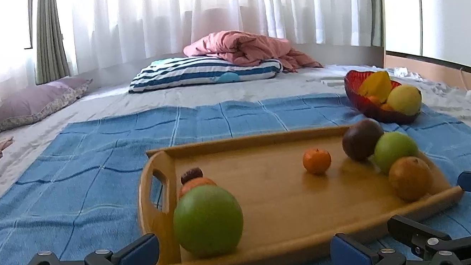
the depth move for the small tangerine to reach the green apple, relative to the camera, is closer
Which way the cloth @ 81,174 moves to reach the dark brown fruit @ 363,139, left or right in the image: right.
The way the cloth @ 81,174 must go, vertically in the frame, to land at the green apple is down.
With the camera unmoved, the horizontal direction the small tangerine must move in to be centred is left.
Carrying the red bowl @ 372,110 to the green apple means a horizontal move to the left in the frame.
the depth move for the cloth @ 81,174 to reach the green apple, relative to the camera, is closer
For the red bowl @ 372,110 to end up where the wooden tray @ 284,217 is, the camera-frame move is 10.0 inches left, 7.4 inches down and 11.4 inches back.
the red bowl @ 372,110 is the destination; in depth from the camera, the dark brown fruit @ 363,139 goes farther
